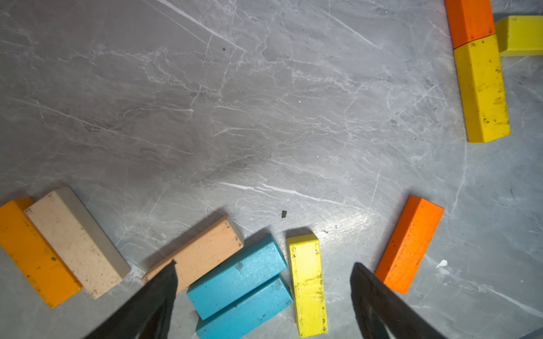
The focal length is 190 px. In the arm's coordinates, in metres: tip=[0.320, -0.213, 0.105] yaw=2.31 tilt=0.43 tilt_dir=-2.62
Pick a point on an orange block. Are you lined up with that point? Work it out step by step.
Orange block: at (421, 215)
Going straight down, the gripper lands at: (256, 217)
Error right in the image ≈ 0.161 m
Error up in the image ≈ 0.001 m
Image right, in the arm's axes = (cos(yaw), sin(yaw)) = (cos(2.31), sin(2.31)) = (-0.674, 0.739)
Image up, in the arm's axes = (-sin(yaw), cos(yaw)) = (-0.739, -0.674)
Move = error right × image right + error up × image up = 0.161 × (-0.674, 0.739) + 0.001 × (-0.739, -0.674) = (-0.109, 0.118) m
New position = tip + move = (0.320, -0.213) + (-0.109, 0.118) = (0.211, -0.095) m
Length of the move = √((-0.109)² + 0.118²) = 0.161 m
Lined up (within 0.02 m)? 0.161 ≥ 0.02, so no
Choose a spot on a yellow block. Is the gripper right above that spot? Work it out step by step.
Yellow block: at (304, 247)
Going straight down, the gripper lands at: (256, 217)
Error right in the image ≈ 0.044 m
Error up in the image ≈ -0.023 m
Image right, in the arm's axes = (cos(yaw), sin(yaw)) = (cos(2.31), sin(2.31)) = (-0.674, 0.739)
Image up, in the arm's axes = (-sin(yaw), cos(yaw)) = (-0.739, -0.674)
Move = error right × image right + error up × image up = 0.044 × (-0.674, 0.739) + (-0.023) × (-0.739, -0.674) = (-0.013, 0.048) m
New position = tip + move = (0.320, -0.213) + (-0.013, 0.048) = (0.307, -0.165) m
Length of the move = √((-0.013)² + 0.048²) = 0.050 m
Lined up (within 0.02 m)? 0.050 ≥ 0.02, so no
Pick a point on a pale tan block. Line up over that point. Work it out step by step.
Pale tan block: at (65, 223)
Going straight down, the gripper lands at: (256, 217)
Error right in the image ≈ -0.157 m
Error up in the image ≈ 0.005 m (measured parallel to the ground, though from here the point appears below the landing spot)
Image right, in the arm's axes = (cos(yaw), sin(yaw)) = (cos(2.31), sin(2.31)) = (-0.674, 0.739)
Image up, in the arm's axes = (-sin(yaw), cos(yaw)) = (-0.739, -0.674)
Move = error right × image right + error up × image up = -0.157 × (-0.674, 0.739) + 0.005 × (-0.739, -0.674) = (0.102, -0.119) m
New position = tip + move = (0.320, -0.213) + (0.102, -0.119) = (0.422, -0.332) m
Length of the move = √(0.102² + (-0.119)²) = 0.157 m
Lined up before the move (within 0.02 m)? 0.157 ≥ 0.02, so no
